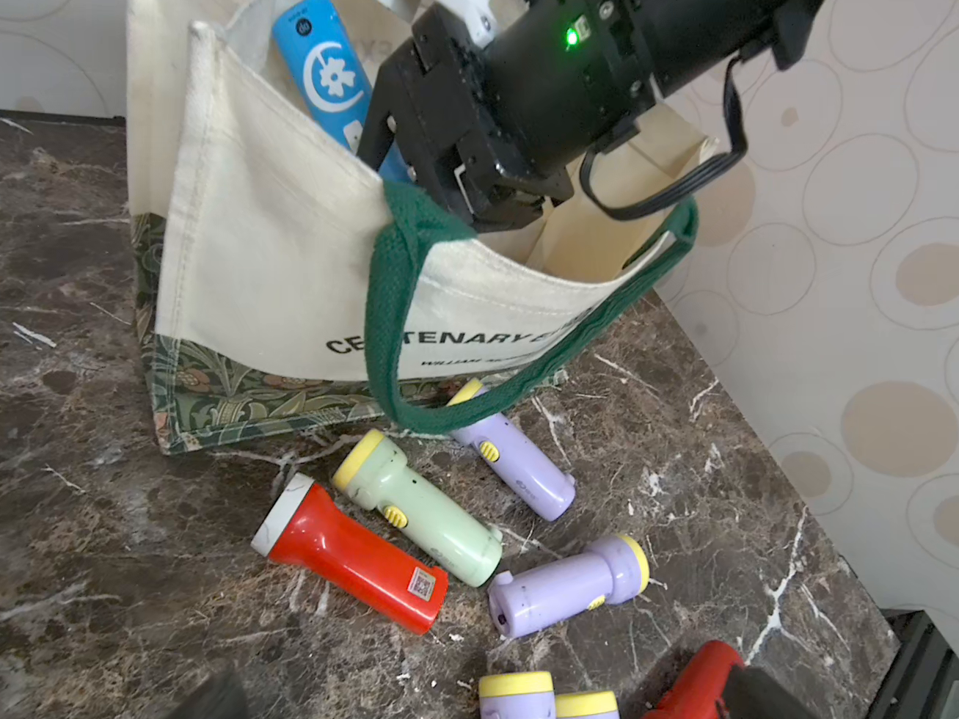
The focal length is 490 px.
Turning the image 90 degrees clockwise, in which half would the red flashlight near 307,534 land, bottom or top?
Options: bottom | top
top
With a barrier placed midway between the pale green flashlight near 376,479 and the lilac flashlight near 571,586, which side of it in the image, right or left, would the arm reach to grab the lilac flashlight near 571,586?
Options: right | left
right
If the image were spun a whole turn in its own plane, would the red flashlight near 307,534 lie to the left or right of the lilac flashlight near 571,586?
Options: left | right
left
